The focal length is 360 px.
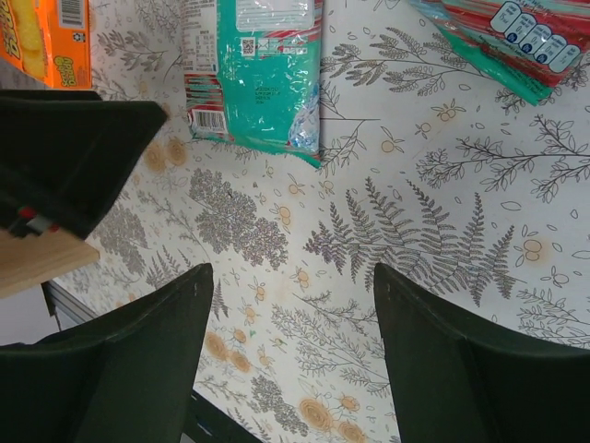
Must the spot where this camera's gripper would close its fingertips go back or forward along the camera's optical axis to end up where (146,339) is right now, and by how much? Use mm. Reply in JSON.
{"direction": "back", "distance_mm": 65}

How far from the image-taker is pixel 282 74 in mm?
245

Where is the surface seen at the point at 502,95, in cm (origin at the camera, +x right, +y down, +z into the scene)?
(11.4, -7.1, 19.7)

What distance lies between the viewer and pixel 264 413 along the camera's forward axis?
0.437 meters

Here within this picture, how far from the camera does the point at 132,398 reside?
0.077 metres

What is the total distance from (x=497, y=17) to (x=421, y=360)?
162 millimetres

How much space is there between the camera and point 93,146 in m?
0.180

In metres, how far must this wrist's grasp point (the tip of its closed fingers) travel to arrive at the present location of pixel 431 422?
0.077

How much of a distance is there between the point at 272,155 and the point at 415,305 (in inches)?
8.86

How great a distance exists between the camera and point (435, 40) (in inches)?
8.13

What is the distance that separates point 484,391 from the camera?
2.42 inches

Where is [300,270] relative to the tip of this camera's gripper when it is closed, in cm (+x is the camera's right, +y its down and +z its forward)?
(0.6, 2.1, 17.6)

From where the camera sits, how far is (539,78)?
0.173 metres

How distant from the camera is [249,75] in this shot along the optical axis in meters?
0.257

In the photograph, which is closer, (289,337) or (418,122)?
(418,122)

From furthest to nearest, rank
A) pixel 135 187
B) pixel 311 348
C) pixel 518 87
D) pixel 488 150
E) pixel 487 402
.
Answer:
pixel 135 187
pixel 311 348
pixel 488 150
pixel 518 87
pixel 487 402

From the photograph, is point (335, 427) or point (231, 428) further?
point (231, 428)

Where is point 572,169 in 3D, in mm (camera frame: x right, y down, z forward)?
(147, -30, 190)

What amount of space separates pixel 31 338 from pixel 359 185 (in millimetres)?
832

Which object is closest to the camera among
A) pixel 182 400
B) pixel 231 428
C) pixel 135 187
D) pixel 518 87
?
pixel 182 400

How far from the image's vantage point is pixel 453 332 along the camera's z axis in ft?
0.256

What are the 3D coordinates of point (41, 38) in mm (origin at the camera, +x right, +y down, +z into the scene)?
(-262, -194, 371)

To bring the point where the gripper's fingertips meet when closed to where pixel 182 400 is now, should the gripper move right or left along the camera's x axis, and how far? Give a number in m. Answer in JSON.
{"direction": "left", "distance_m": 0.033}

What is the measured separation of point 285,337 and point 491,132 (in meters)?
0.263

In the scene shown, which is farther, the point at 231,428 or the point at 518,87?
the point at 231,428

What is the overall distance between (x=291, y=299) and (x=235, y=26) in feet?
0.761

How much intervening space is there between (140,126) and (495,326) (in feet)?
0.625
